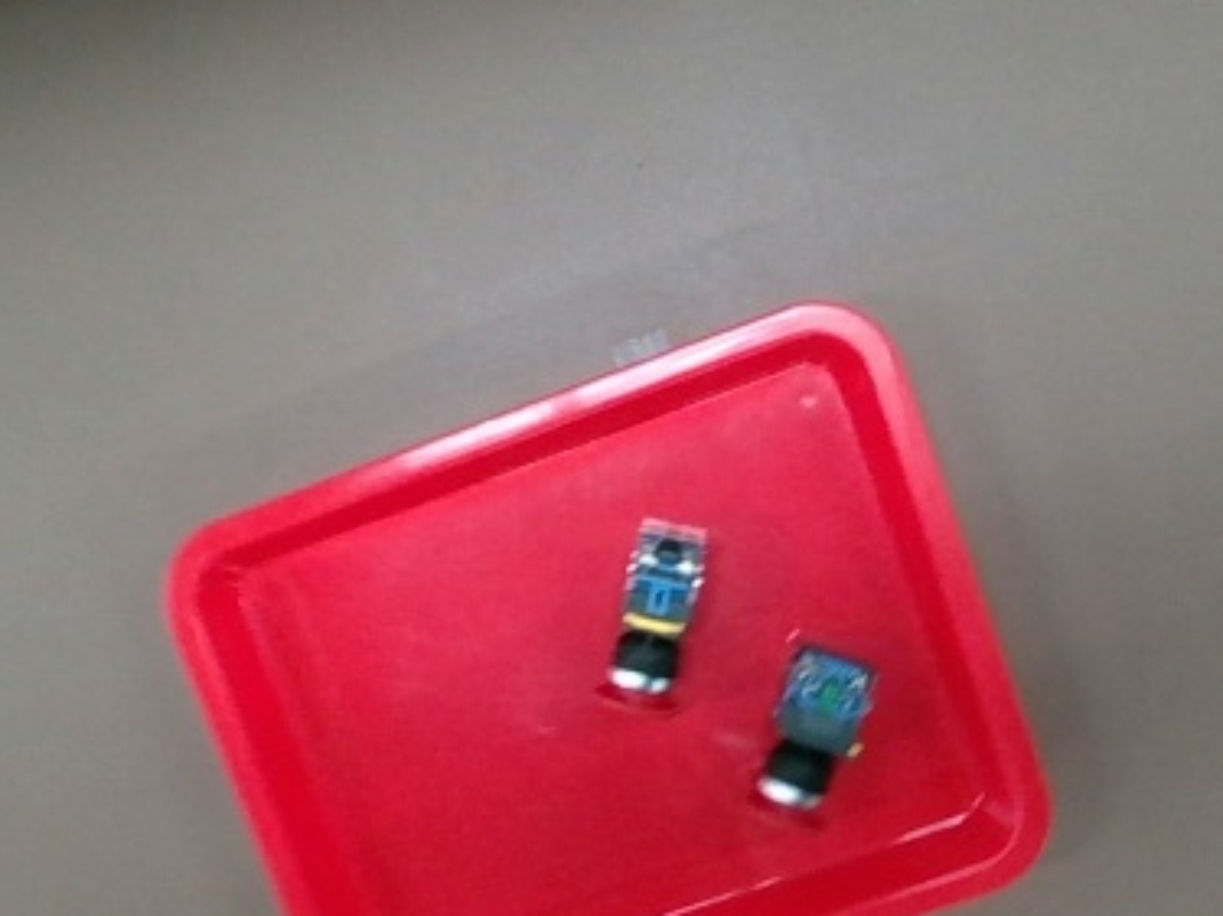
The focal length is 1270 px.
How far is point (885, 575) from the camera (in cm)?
55.4
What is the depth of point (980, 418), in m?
0.55
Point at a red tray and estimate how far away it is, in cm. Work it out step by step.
Position in the image: (432, 757)
Endpoints: (249, 823), (973, 572)
Size in pixels = √((973 - 249)² + (823 - 572)²) = 766 px
True size ≈ 33.3 cm
Distance = focal length × true size / size in pixels = 1270 × 33.3 / 766 = 55.2 cm
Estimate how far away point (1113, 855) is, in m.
0.56
